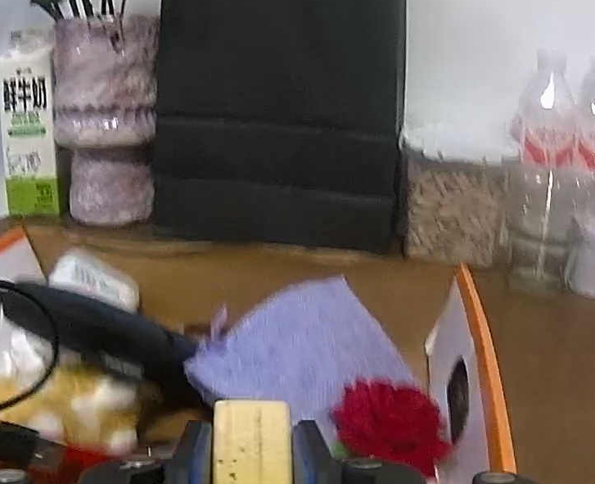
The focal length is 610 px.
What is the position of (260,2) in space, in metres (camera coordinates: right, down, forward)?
(-0.034, -0.246, 0.589)

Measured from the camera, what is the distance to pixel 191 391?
0.313 m

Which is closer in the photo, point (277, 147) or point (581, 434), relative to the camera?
point (581, 434)

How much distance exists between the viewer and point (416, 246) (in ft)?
2.066

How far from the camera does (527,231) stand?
22.73 inches

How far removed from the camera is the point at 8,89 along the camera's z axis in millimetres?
689

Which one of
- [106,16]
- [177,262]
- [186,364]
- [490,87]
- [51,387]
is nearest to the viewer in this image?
[51,387]

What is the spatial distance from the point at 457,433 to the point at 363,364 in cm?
6.9

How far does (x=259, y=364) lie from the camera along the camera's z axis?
301 millimetres

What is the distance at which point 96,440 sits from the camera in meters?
0.272

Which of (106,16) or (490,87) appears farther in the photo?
(490,87)

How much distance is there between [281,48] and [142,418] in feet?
1.352

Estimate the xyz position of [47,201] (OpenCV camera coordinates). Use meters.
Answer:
(-0.319, -0.055, 0.736)

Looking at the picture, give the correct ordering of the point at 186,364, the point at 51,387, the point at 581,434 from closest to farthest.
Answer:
the point at 51,387
the point at 186,364
the point at 581,434

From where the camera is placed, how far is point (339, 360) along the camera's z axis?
0.321 m

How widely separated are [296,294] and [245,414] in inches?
8.93

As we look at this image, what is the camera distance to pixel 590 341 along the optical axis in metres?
0.470

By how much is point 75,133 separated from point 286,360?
1.548 feet

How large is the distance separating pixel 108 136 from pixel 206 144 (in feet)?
0.384

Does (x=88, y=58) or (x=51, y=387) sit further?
(x=88, y=58)

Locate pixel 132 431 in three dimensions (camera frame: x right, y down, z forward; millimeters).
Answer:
(-85, 98, 299)

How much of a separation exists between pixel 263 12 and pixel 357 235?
249 millimetres

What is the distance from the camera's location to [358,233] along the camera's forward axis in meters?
0.625
